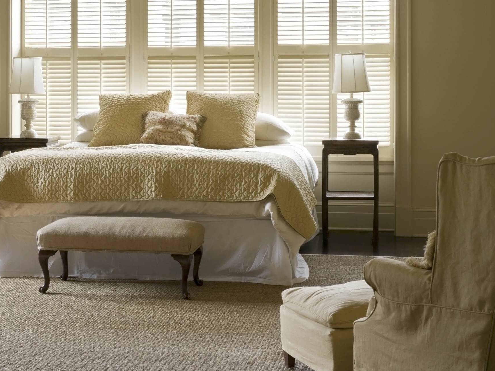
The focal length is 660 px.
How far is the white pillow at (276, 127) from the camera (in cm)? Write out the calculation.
Edge pixels: (255, 131), (293, 131)
Real size ≈ 30.9 cm
Size in pixels = 293 − 255 = 38 px
Depth = focal length × real size ÷ size in pixels = 660 × 30.9 ÷ 38 = 536.7 cm
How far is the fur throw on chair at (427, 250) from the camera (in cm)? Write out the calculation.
Edge pixels: (435, 230), (429, 269)
Real size ≈ 12.2 cm
Size in pixels = √((435 − 429)² + (269 − 230)²) = 39 px
Depth = focal length × real size ÷ size in pixels = 660 × 12.2 ÷ 39 = 206.5 cm
